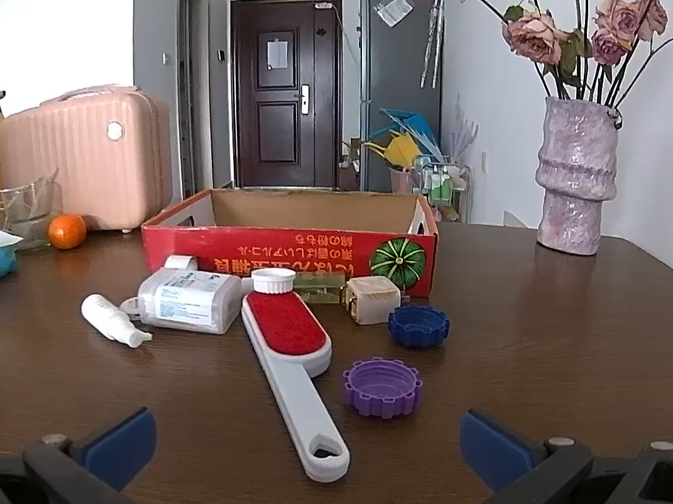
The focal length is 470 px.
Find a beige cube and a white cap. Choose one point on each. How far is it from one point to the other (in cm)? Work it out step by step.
Beige cube: at (374, 299), depth ≈ 43.4 cm
White cap: at (274, 282), depth ≈ 42.9 cm
Difference across the image ≈ 9.4 cm
Depth difference = 43.4 − 42.9 = 0.5 cm
Distance = √(difference across the image² + depth difference²) = √(9.4² + 0.5²) = 9.4 cm
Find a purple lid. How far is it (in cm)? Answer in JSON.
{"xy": [381, 385], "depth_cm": 32.1}
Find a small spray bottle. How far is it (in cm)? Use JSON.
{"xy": [114, 319], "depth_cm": 40.0}
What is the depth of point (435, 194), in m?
2.056
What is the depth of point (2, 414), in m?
0.300
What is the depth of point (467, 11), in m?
2.009
